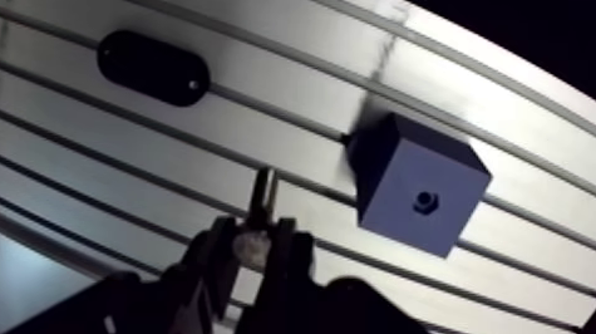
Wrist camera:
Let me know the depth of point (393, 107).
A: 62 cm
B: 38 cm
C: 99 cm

B

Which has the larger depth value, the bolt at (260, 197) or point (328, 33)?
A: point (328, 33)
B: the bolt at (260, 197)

A

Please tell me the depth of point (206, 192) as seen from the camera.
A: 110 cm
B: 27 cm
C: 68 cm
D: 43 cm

D

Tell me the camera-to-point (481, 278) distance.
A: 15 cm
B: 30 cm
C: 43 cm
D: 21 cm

C

